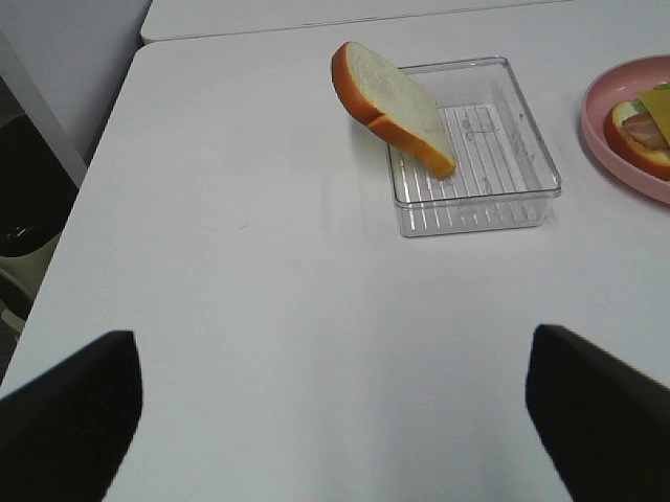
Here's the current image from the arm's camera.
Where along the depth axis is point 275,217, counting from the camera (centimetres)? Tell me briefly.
It's roughly 47.7cm from the lens.
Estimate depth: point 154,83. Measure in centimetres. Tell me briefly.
Roughly 63.3cm from the viewpoint.
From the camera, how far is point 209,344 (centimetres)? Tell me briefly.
Around 39.7cm.
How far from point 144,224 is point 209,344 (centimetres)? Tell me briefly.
Around 15.2cm, point to point.
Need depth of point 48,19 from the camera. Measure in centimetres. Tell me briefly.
I'd estimate 52.7cm.
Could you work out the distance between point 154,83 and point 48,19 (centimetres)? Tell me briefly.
Looks like 13.2cm.
